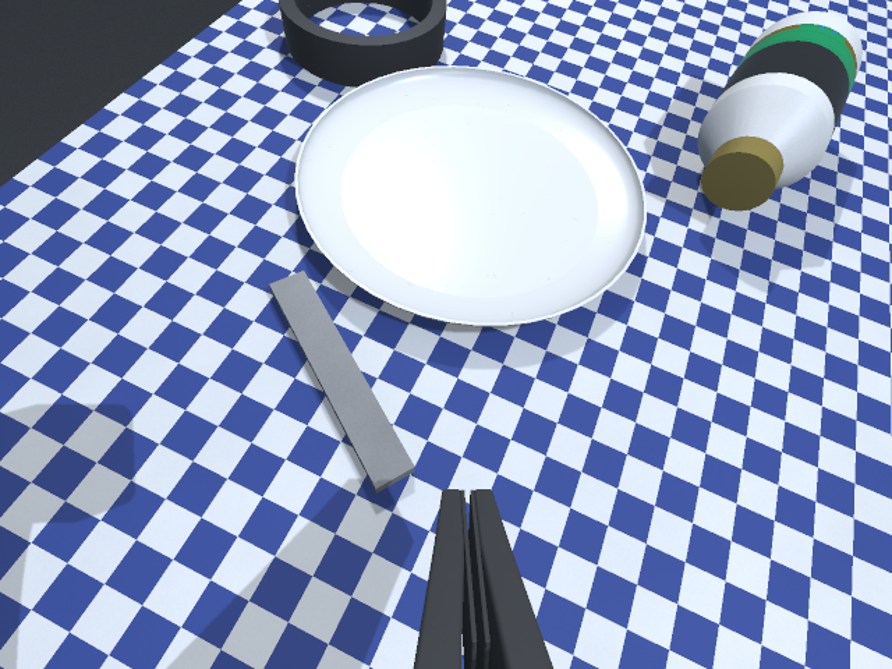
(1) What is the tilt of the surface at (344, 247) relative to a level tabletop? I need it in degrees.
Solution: 20
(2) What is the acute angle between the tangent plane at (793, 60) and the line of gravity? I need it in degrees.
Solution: 74
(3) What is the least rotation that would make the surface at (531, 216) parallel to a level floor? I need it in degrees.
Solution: 0
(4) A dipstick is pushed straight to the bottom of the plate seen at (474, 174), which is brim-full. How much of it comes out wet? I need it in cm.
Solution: 1
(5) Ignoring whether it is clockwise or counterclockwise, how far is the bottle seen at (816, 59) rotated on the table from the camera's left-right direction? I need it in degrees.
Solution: 56
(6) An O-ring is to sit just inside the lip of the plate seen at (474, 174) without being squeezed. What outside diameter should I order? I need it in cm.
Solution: 16
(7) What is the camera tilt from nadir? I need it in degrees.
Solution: 30
